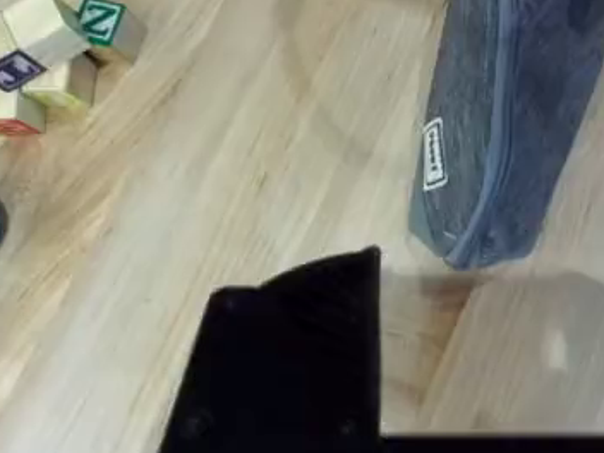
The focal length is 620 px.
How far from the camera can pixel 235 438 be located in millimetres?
121

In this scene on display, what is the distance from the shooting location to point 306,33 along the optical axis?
0.41 meters

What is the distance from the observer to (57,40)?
0.39m

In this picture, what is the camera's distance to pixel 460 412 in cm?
35.0

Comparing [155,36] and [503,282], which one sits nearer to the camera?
[503,282]

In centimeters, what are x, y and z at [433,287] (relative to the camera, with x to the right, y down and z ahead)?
(7.8, 3.6, 36.6)

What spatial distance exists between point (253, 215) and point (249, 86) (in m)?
0.09

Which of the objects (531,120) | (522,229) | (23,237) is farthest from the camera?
(23,237)

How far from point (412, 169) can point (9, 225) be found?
0.856 ft

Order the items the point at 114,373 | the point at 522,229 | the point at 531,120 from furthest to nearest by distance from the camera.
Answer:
the point at 114,373
the point at 522,229
the point at 531,120

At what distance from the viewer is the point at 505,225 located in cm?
31.5

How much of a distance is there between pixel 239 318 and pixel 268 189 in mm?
249

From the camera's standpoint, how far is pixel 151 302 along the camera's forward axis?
0.40 m

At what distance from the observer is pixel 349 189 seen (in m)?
0.39

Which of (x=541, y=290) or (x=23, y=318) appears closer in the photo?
(x=541, y=290)

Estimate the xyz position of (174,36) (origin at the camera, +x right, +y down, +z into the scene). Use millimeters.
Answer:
(-84, -127, 430)

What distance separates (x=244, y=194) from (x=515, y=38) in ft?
0.63

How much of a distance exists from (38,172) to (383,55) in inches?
9.32

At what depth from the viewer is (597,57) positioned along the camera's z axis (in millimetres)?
335

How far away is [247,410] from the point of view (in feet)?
0.42

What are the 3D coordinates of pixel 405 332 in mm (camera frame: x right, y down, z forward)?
(61, 62, 365)

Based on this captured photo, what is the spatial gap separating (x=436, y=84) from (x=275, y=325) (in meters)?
0.24

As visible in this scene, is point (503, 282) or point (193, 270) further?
point (193, 270)
